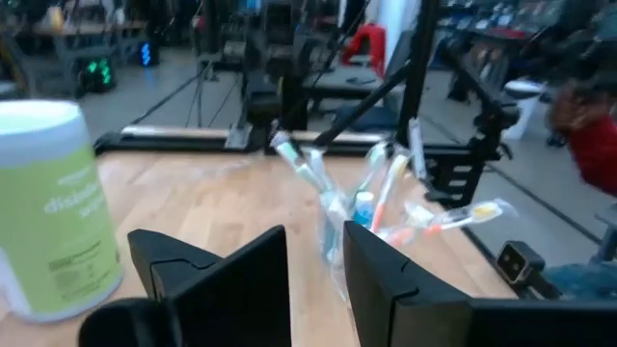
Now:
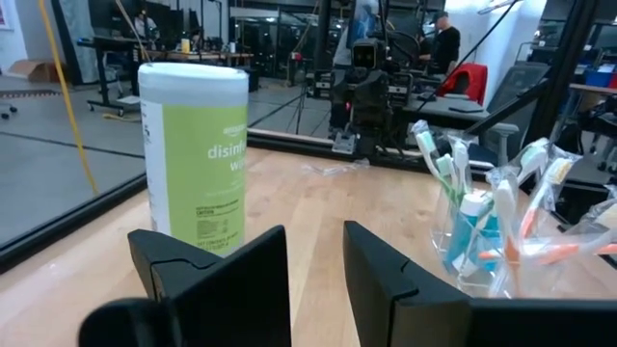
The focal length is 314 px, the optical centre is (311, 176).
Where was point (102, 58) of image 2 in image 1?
out of view
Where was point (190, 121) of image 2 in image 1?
[10, 182]
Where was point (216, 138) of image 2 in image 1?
[52, 191]
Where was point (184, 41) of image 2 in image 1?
[53, 12]
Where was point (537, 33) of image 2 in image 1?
out of view
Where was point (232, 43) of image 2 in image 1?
[119, 11]
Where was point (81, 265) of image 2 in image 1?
out of view
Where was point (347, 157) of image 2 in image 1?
[241, 151]
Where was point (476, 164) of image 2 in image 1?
[365, 140]
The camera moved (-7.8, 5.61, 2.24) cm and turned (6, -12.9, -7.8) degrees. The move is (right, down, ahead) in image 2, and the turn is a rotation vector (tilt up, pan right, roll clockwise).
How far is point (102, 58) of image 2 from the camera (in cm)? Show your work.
Match in image 1: out of view, so can't triangulate
Depth by eye ≈ 454.4 cm
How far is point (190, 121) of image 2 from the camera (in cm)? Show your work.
Match in image 1: (10, 182)
Lens distortion: small
Corrected for the turn = (10, 182) rotated by (-6, 12.9, 7.8) degrees = (122, 181)
Disparity in x = 122 - 190 = -68 px
Pixels from centre = 122 - 311 = -189 px
Depth = (focal length × move right - pixels from centre × move ahead) / disparity = (314 × (-7.8) - (-189) × 2.24) / (-68) = (-2449.2 - (-423.36)) / (-68) = -2025.84 / (-68) = 29.8 cm
